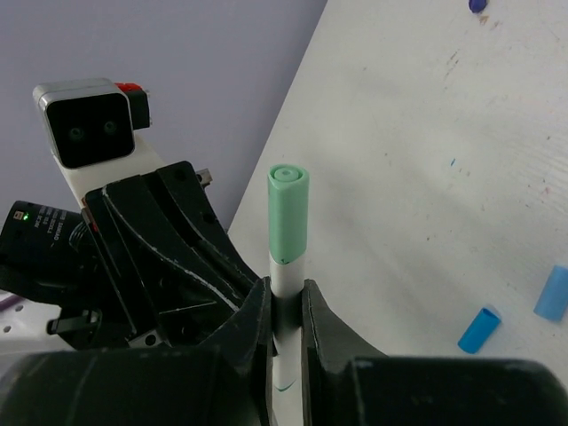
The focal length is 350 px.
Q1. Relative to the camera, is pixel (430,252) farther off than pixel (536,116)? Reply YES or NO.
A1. YES

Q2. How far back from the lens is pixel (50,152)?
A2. 0.541 m

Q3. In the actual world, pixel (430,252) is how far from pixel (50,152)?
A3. 0.571 m

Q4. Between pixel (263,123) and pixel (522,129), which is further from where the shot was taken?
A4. pixel (263,123)

